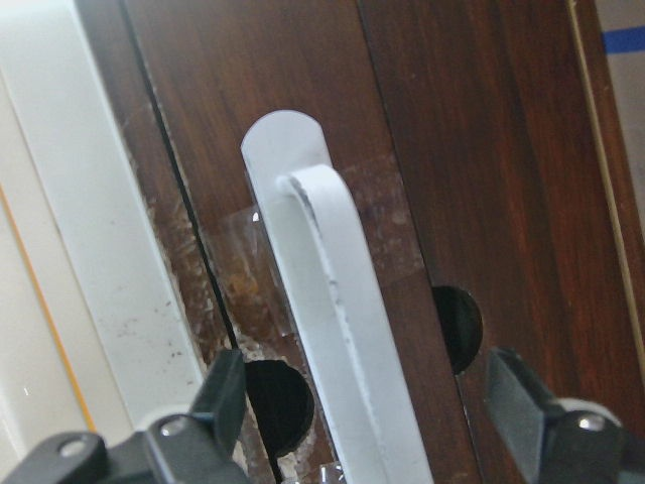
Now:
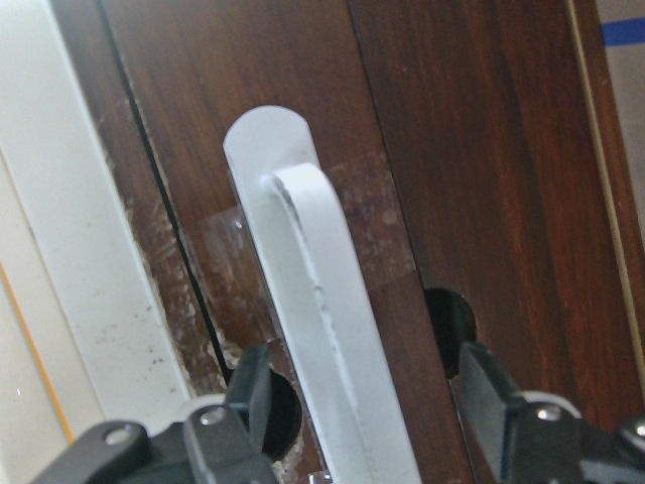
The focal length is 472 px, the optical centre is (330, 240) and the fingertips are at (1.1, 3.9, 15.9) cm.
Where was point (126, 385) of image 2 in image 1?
[146, 377]
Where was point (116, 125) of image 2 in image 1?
[139, 128]
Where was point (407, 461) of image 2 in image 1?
[417, 451]
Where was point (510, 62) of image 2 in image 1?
[515, 69]
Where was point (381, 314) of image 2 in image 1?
[391, 310]
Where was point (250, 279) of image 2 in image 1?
[266, 276]
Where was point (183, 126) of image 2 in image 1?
[203, 129]
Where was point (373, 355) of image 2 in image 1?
[386, 348]
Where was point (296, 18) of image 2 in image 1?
[310, 28]
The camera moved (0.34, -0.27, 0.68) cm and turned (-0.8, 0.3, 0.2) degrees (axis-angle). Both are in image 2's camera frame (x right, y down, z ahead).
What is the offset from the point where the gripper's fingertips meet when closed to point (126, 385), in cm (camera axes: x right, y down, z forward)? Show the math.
In image 1: (146, 377)
Lens distortion: small
Without the rotation = (146, 377) rotated by (0.8, -0.3, -0.2) degrees = (144, 371)
Shift in x = 144 − 126 = 18 px
Pixels from centre = 144 − 330 = -186 px
Depth = (focal length × move right − pixels from centre × move ahead) ÷ shift = (472 × 0.34 − (-186) × 0.68) ÷ 18 = (160.48 − (-126.48)) ÷ 18 = 286.96 ÷ 18 = 15.9 cm
Right of the camera = (x − centre x) × depth ÷ focal length = (126 − 330) × 15.9 ÷ 472 = -6.9 cm
Down from the camera = (y − centre y) × depth ÷ focal length = (385 − 240) × 15.9 ÷ 472 = 4.9 cm
Offset = (right, down, depth) − fingertips = (-6.9, 4.9, 15.9) − (1.1, 3.9, 15.9) = (-8.0, 1.0, 0.0) cm
Between the fingers? no
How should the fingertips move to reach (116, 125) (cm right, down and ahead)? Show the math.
In image 1: (139, 128)
Lens distortion: small
Without the rotation = (139, 128) rotated by (0.8, -0.3, -0.2) degrees = (135, 121)
Shift in x = 135 − 116 = 19 px
Pixels from centre = 135 − 330 = -195 px
Depth = (focal length × move right − pixels from centre × move ahead) ÷ shift = (472 × 0.34 − (-195) × 0.68) ÷ 19 = (160.48 − (-132.6)) ÷ 19 = 293.08 ÷ 19 = 15.4 cm
Right of the camera = (x − centre x) × depth ÷ focal length = (116 − 330) × 15.4 ÷ 472 = -7.0 cm
Down from the camera = (y − centre y) × depth ÷ focal length = (125 − 240) × 15.4 ÷ 472 = -3.8 cm
Offset = (right, down, depth) − fingertips = (-7.0, -3.8, 15.4) − (1.1, 3.9, 15.9) = (-8.1, -7.7, -0.5) cm
Between the fingers? no
